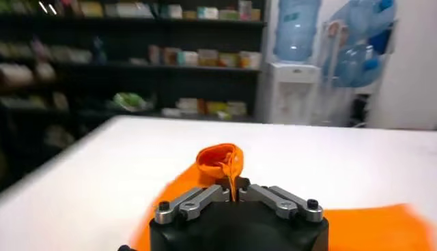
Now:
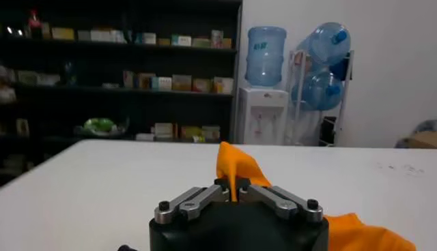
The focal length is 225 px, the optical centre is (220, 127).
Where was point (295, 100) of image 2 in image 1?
[326, 76]
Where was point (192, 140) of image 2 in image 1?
[218, 116]
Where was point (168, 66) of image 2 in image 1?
[194, 40]
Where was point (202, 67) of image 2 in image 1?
[228, 41]
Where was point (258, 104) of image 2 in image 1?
[286, 79]
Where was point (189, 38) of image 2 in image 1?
[215, 10]
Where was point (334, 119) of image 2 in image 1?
[367, 96]
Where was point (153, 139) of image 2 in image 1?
[180, 115]
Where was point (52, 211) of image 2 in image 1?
[98, 183]
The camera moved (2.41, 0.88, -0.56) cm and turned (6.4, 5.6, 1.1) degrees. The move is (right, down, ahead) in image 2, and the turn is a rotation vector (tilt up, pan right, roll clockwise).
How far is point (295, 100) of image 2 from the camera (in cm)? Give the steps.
Match in image 1: (326, 76)
Lens distortion: small
With the camera's turn undone = (326, 76) rotated by (-6.4, -5.6, -1.1) degrees = (298, 102)
Disparity in x = 298 − 295 = 3 px, too small to triangulate
Depth by eye ≈ 176.0 cm
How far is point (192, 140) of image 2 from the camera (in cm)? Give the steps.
Match in image 1: (218, 116)
Lens distortion: small
With the camera's turn undone = (218, 116) rotated by (-6.4, -5.6, -1.1) degrees = (196, 141)
Disparity in x = 196 − 192 = 4 px, too small to triangulate
Depth by eye ≈ 172.4 cm
